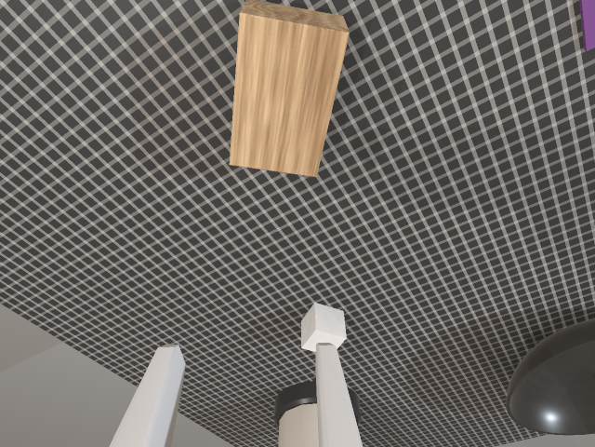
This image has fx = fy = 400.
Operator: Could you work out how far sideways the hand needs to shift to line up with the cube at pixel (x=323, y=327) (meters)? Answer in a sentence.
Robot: To line the gripper up with the cube at pixel (x=323, y=327), it needs to move 0.034 m right.
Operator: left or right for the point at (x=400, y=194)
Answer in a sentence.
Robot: With the gripper as reference, the point at (x=400, y=194) sits to the right.
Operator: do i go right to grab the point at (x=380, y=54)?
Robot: Yep.
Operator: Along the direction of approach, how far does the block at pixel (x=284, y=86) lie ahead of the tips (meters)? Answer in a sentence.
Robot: The remaining forward travel before the fingers are even with the block at pixel (x=284, y=86) is 0.119 m.
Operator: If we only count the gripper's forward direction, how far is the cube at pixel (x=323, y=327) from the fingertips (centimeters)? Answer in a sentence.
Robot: The forward offset of the cube at pixel (x=323, y=327) from the gripper's fingertips along the approach axis is 12.1 cm.
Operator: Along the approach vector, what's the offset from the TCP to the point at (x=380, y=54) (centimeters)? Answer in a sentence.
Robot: The fingertips would draw level with the point at (x=380, y=54) after a forward move of 15.1 cm.
